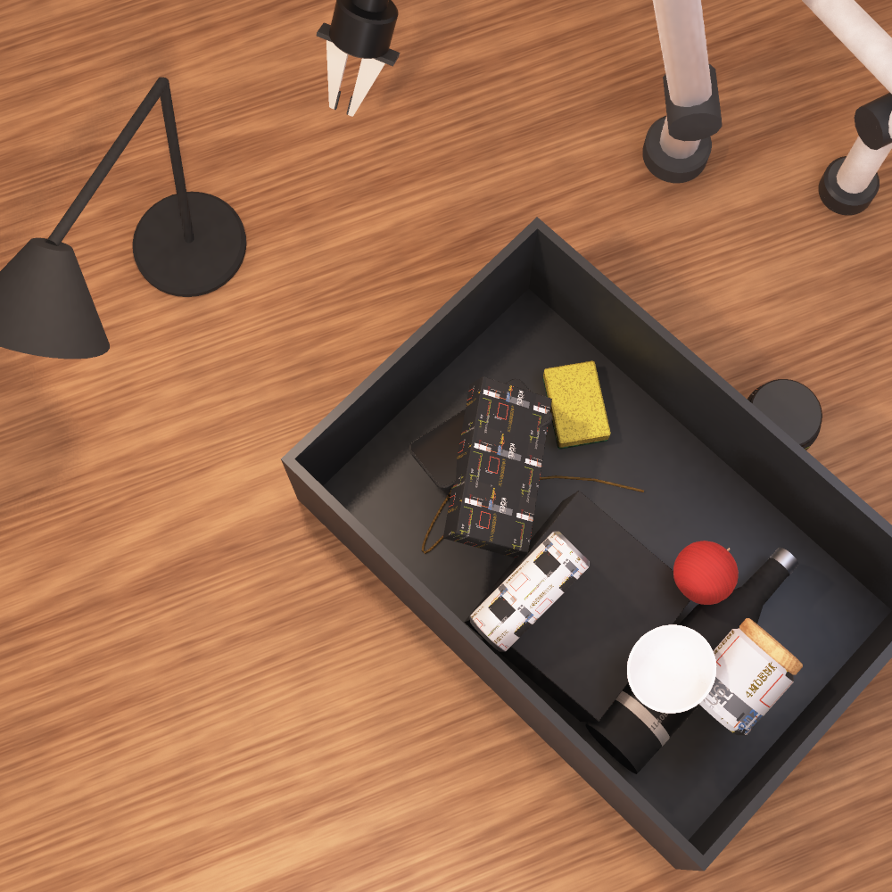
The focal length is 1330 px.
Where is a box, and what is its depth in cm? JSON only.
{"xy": [498, 468], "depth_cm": 145.5}
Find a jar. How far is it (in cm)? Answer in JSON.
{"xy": [748, 677], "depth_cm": 136.5}
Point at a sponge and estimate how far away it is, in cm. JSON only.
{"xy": [576, 405], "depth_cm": 158.5}
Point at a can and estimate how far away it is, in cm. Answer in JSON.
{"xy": [529, 591], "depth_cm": 137.7}
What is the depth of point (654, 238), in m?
1.68
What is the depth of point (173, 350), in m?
1.64
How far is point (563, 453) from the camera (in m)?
1.59
